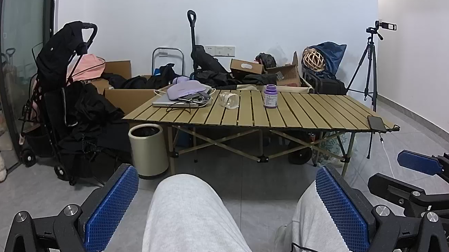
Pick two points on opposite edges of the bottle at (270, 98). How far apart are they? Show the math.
True span ≈ 10.0 cm
Edges: (270, 84), (270, 107)
Span in the image = 107 - 84 = 23 px
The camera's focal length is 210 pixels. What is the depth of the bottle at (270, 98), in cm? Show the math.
Depth = focal length × true span / span in the image = 210 × 10.0 / 23 = 91.3 cm
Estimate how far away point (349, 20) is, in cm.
152.7
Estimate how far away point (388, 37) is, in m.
2.254
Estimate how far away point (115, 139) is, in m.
1.025
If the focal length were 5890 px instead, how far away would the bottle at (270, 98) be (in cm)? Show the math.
Depth = focal length × true span / span in the image = 5890 × 10.0 / 23 = 2560.9 cm
